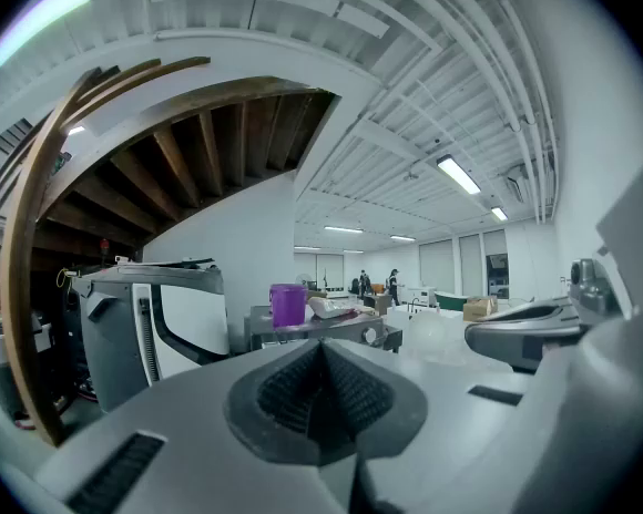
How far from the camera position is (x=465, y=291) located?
4649mm

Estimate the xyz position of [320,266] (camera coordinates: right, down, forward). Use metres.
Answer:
(-0.017, 0.318, 5.617)

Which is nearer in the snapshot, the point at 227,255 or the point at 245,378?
the point at 245,378

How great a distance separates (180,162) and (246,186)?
92.4 cm

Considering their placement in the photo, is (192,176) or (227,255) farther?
(227,255)

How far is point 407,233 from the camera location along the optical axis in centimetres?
528.8

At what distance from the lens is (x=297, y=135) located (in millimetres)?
1595

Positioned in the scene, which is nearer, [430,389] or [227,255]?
[430,389]

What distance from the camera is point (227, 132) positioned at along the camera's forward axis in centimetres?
97.3

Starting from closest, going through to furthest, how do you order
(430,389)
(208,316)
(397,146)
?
(430,389), (208,316), (397,146)

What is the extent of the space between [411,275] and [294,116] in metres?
5.771

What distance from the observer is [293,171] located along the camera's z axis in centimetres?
213.4

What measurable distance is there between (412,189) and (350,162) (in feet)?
4.694

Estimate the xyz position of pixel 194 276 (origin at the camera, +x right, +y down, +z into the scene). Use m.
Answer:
(-0.536, 0.081, 0.601)

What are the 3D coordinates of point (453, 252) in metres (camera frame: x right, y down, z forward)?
(4.580, -0.184, 4.963)

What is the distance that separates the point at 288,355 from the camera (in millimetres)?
87

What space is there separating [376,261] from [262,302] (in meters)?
5.025

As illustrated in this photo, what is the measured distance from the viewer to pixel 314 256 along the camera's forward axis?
18.215 ft

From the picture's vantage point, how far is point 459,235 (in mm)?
4839

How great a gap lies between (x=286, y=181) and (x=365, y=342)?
2.112 m

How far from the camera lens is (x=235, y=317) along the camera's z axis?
1.781 metres

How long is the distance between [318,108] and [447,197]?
307.5cm

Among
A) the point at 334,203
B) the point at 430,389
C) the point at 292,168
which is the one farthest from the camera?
the point at 334,203
